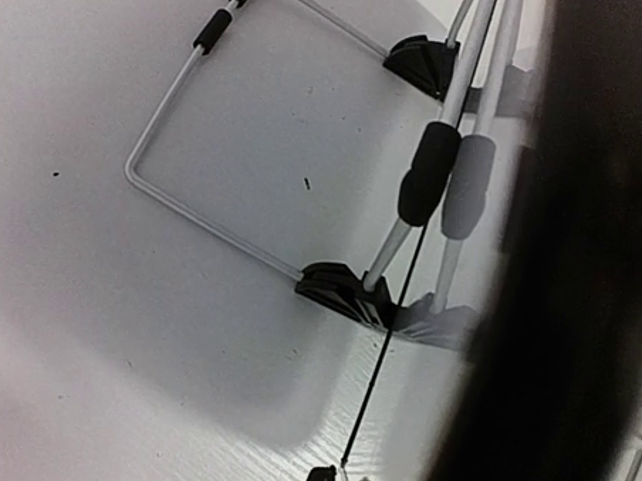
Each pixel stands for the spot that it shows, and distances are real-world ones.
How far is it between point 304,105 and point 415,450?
0.644ft

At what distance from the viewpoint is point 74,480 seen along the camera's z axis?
0.169m

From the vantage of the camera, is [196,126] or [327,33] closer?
[196,126]

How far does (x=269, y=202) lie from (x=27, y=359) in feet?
0.443

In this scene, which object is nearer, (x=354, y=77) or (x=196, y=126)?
(x=196, y=126)

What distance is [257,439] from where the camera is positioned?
20.7 cm

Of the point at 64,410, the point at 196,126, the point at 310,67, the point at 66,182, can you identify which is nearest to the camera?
the point at 64,410

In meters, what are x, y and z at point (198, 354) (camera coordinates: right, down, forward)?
(-0.054, 0.050, 0.205)

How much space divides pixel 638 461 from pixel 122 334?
0.392 metres

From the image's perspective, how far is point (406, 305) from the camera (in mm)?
251

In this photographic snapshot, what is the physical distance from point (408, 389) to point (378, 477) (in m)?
0.049

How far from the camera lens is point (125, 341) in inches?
7.64

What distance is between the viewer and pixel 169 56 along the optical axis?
233 millimetres

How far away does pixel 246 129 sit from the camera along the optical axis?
24.1cm

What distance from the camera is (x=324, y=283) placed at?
0.225 meters

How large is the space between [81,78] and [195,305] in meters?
0.125

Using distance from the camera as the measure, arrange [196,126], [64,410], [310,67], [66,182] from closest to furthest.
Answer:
[64,410] → [66,182] → [196,126] → [310,67]

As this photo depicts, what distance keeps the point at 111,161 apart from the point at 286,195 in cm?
8.8

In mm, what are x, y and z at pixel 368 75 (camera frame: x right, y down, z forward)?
(28, -101, 283)

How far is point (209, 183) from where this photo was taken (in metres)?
0.226

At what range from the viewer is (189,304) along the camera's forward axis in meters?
0.210

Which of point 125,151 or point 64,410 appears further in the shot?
point 125,151

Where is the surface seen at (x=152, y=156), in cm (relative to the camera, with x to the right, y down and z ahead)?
(-8.0, -3.9, 21.8)
